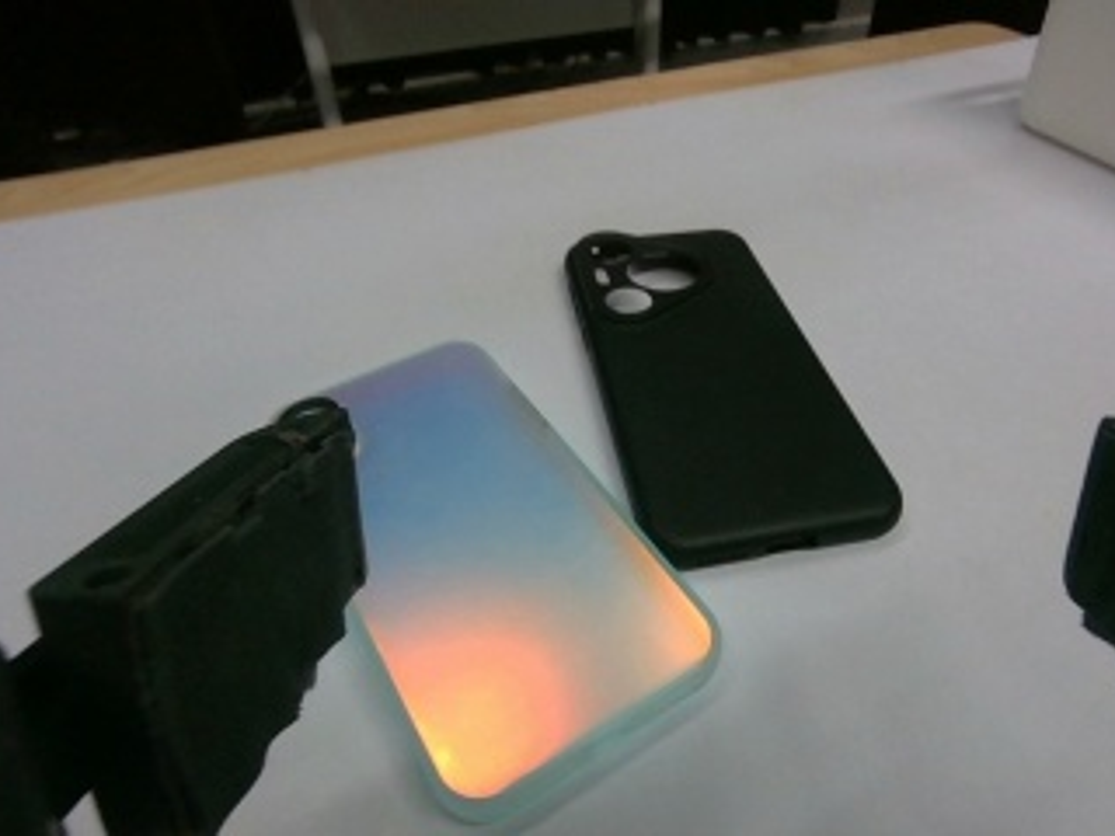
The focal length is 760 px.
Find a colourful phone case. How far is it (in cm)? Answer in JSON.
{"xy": [538, 625], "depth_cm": 19.4}
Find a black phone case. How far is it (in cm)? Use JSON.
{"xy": [750, 461], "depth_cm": 22.6}
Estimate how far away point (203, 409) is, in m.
0.249
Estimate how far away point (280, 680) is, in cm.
7.4
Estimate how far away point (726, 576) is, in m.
0.208
